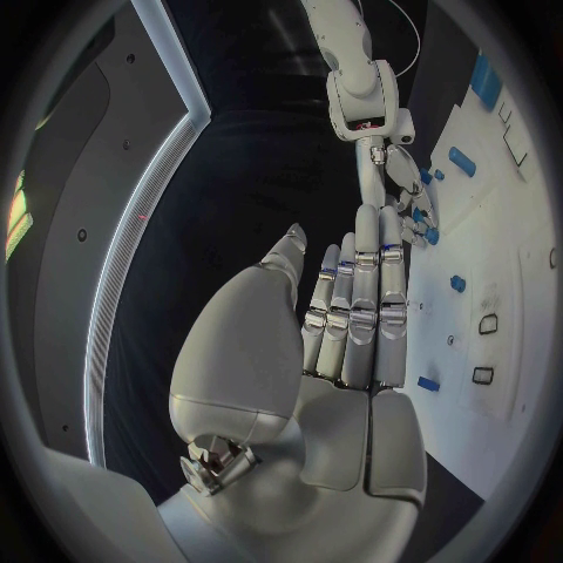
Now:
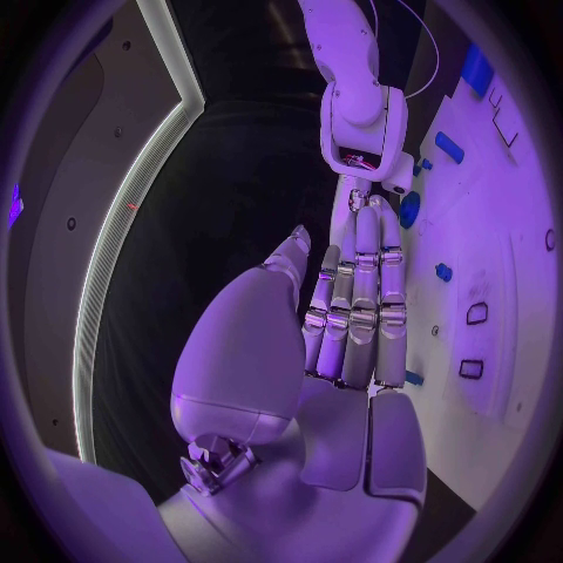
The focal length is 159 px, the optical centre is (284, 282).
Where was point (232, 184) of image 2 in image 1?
[243, 194]
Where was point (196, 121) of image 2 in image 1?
[203, 132]
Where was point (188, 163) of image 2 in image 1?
[197, 174]
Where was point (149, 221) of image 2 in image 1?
[160, 231]
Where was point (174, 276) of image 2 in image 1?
[186, 286]
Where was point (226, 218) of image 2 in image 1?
[238, 228]
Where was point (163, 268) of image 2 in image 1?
[175, 278]
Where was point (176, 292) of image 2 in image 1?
[189, 302]
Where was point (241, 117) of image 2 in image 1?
[247, 126]
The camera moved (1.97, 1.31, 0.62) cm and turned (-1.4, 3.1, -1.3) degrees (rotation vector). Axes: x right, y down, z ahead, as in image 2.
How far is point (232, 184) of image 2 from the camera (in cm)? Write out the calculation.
In image 1: (243, 194)
Lens distortion: too large to triangulate
Depth by eye ≈ 78.2 cm
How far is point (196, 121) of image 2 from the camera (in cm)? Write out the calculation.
In image 1: (203, 132)
Lens distortion: too large to triangulate
Depth by eye ≈ 103.4 cm
